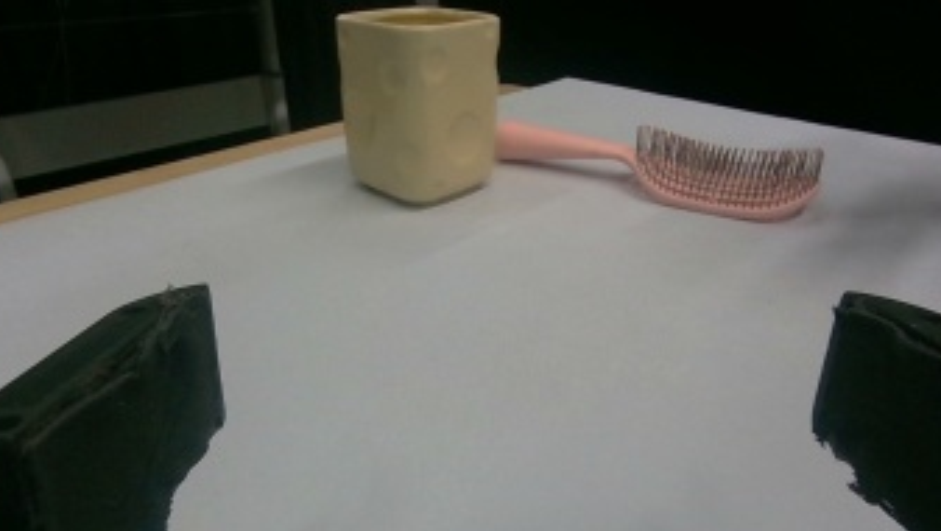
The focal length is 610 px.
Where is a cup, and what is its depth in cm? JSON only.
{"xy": [417, 51], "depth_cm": 34.0}
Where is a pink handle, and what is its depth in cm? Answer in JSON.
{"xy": [529, 141], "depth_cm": 45.3}
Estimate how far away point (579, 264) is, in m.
0.333
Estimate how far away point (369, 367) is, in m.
0.253
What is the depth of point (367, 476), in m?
0.203
